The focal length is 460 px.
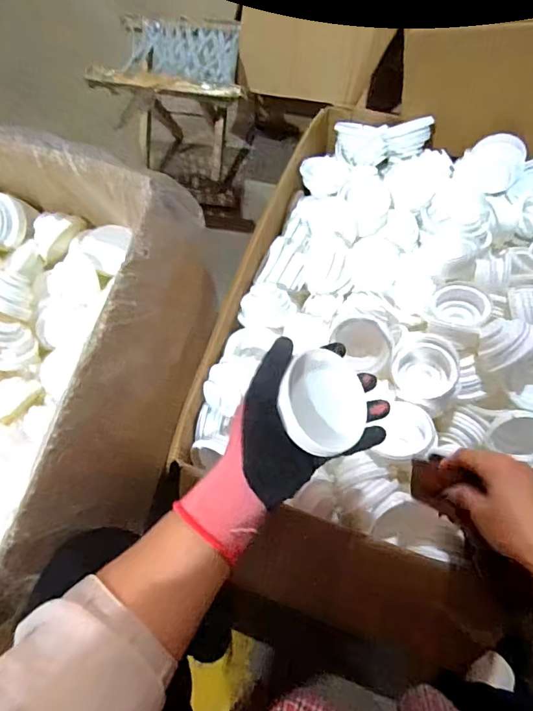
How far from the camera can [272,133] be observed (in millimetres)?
1271

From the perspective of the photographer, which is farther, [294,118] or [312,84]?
[294,118]

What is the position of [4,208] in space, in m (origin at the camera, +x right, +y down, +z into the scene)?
(-0.404, -0.227, 0.709)

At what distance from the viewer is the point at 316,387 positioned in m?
0.397

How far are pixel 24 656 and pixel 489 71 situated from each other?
3.332 ft

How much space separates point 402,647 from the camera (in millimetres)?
683

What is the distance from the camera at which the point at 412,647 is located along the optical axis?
0.679m

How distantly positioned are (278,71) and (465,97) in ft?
1.344

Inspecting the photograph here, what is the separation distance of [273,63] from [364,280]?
62.4 centimetres

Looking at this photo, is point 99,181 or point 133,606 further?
point 99,181

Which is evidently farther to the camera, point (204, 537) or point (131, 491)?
point (131, 491)

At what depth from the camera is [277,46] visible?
0.994m

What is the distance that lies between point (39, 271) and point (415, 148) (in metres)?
0.637

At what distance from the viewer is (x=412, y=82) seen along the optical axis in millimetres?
887

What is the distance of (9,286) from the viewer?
67.2 centimetres

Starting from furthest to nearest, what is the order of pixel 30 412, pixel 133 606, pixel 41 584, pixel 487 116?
1. pixel 487 116
2. pixel 30 412
3. pixel 41 584
4. pixel 133 606

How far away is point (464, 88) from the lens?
0.845 metres

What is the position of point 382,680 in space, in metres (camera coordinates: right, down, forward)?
(0.172, 0.481, 0.679)

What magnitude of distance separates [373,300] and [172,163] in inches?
33.38

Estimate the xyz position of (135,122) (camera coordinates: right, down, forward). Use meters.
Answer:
(-0.292, -0.519, 1.024)

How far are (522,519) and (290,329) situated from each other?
0.352 meters

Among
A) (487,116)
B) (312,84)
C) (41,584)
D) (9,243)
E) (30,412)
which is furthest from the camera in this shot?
(312,84)

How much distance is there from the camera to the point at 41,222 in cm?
72.4
